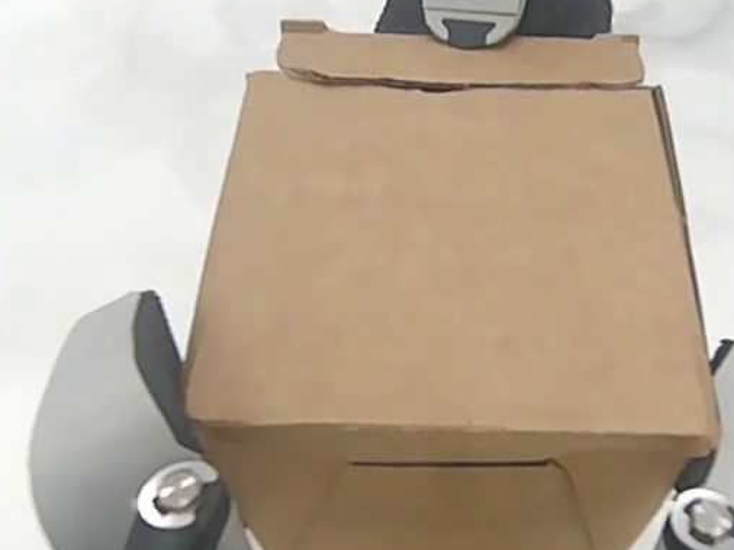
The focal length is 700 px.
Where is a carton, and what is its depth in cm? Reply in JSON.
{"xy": [437, 250], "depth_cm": 11.6}
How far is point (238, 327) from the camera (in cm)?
10.5
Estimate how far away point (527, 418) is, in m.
0.100
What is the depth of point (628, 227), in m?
0.120
